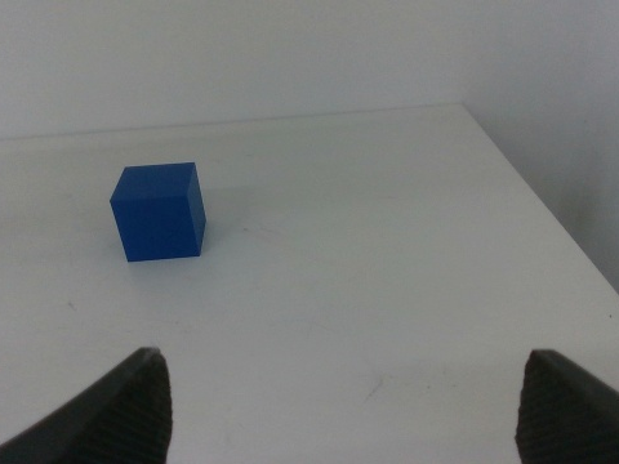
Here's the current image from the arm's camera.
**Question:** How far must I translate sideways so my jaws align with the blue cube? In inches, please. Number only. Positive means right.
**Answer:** -4.4

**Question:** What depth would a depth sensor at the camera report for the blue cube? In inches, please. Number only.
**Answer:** 15.5

